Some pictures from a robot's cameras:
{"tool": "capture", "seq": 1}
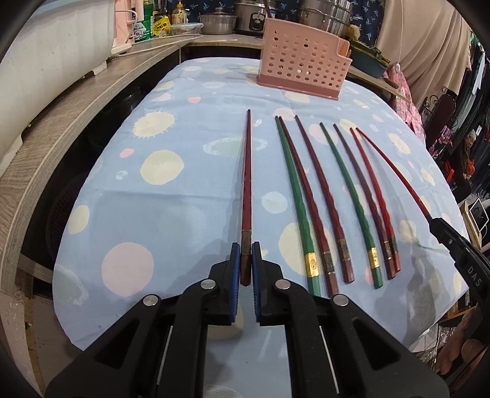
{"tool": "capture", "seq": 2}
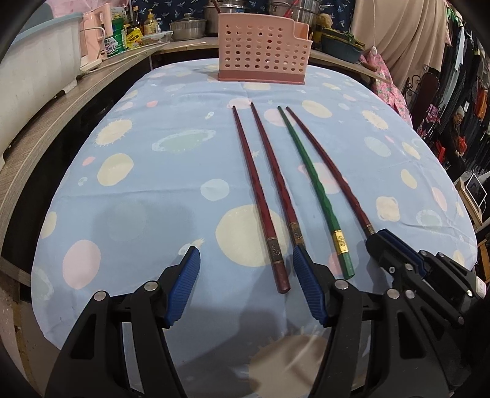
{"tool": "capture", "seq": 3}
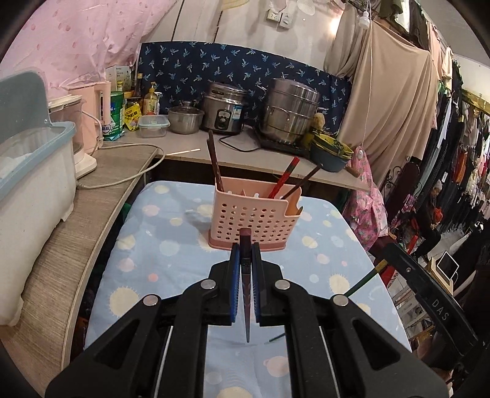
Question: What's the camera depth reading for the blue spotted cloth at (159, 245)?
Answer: 36.9 centimetres.

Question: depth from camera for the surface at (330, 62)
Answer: 101.0 centimetres.

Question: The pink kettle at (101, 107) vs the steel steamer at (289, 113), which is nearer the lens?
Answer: The pink kettle.

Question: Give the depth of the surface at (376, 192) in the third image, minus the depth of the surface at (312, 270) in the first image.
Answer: 90.0 centimetres.

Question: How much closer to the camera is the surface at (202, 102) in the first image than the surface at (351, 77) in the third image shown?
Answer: 74.0 centimetres.

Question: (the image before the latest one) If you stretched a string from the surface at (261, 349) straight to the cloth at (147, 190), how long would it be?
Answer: 15.8 centimetres.

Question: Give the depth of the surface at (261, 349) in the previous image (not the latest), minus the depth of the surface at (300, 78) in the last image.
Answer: -93.4 centimetres.

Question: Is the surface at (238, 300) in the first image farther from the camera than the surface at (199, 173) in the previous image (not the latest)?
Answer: No.

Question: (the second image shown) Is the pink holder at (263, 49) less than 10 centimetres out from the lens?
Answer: No.

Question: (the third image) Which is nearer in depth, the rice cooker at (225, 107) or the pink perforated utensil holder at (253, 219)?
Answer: The pink perforated utensil holder.

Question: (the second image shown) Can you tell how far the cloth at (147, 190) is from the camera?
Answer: 15.6 centimetres.

